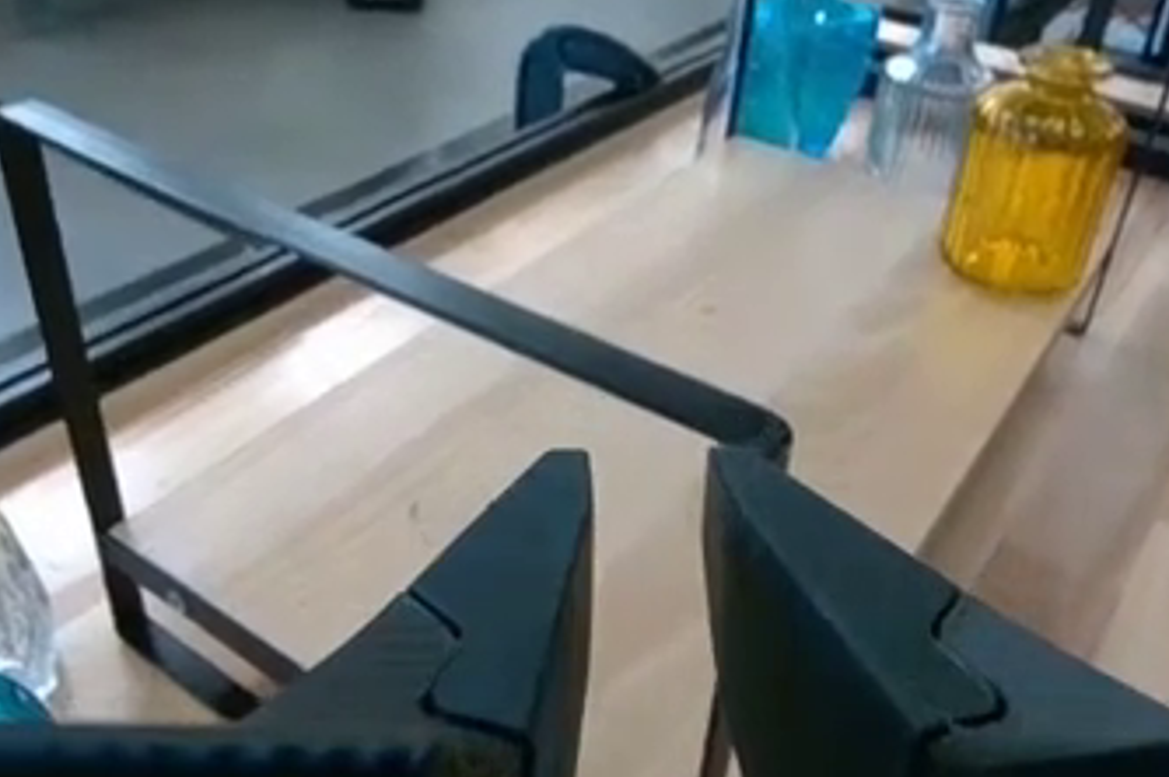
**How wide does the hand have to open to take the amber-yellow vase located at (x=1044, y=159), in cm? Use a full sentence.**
The real width of the amber-yellow vase located at (x=1044, y=159) is roughly 5.9 centimetres.

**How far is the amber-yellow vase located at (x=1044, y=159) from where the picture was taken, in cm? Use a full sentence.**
Looking through the camera, the amber-yellow vase located at (x=1044, y=159) is about 44.4 centimetres away.

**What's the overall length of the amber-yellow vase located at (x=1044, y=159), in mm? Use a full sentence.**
End to end, the amber-yellow vase located at (x=1044, y=159) spans about 102 millimetres.

